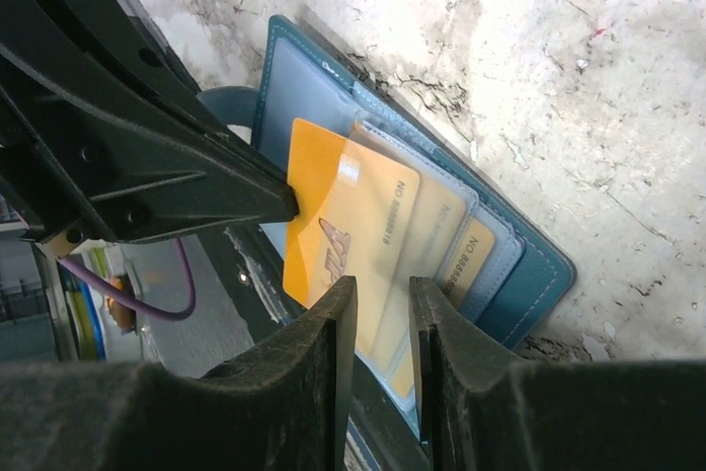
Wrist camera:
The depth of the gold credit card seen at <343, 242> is 17.1 cm.
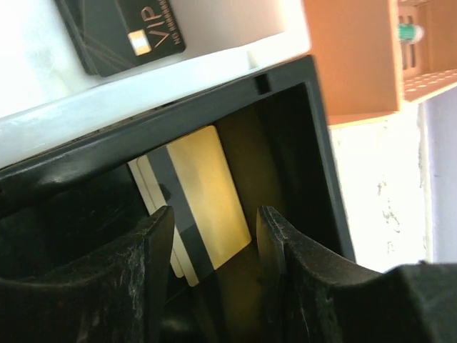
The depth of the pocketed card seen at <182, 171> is 18.1 cm.
